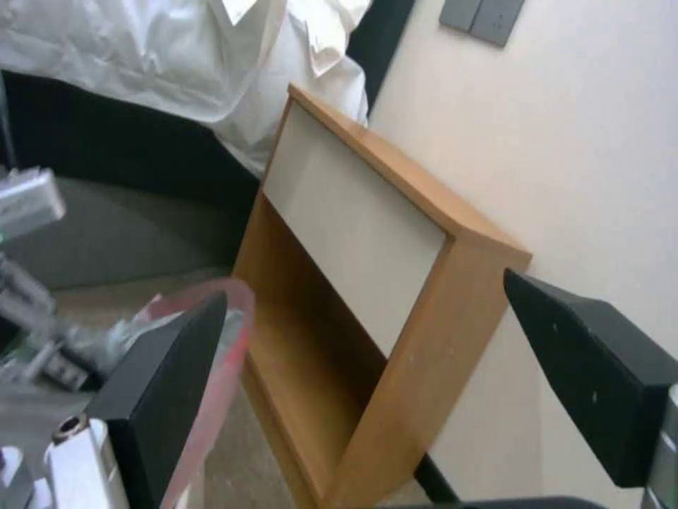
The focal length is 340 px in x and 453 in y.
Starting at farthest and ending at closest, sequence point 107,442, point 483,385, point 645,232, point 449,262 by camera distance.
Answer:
point 483,385 > point 645,232 > point 449,262 > point 107,442

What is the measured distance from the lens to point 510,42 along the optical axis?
70.4 centimetres

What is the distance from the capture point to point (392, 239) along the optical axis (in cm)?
47.0

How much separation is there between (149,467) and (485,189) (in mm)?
748

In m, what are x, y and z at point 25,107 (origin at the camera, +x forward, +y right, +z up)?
(0.491, -0.452, 0.161)

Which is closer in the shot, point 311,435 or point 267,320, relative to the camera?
point 311,435

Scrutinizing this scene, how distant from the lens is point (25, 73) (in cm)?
44.2

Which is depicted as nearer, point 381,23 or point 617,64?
point 617,64

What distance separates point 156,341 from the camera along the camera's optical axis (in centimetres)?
9.2

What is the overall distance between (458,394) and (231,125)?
616 millimetres

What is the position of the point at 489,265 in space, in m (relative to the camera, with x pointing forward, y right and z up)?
(0.513, 0.225, -0.011)

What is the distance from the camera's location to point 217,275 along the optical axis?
0.921 m

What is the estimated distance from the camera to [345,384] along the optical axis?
30.16 inches

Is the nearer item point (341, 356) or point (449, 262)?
point (449, 262)

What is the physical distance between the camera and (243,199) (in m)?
0.811

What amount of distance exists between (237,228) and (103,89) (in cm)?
47.2

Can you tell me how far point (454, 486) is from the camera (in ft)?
2.421

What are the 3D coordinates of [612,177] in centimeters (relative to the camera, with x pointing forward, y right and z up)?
(57.9, 46.8, 10.0)

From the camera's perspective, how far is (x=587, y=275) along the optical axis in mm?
595

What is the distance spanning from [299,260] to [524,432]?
54.5 centimetres

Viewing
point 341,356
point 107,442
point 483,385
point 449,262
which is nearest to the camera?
point 107,442

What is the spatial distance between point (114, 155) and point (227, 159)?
20.6cm

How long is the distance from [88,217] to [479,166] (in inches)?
30.24
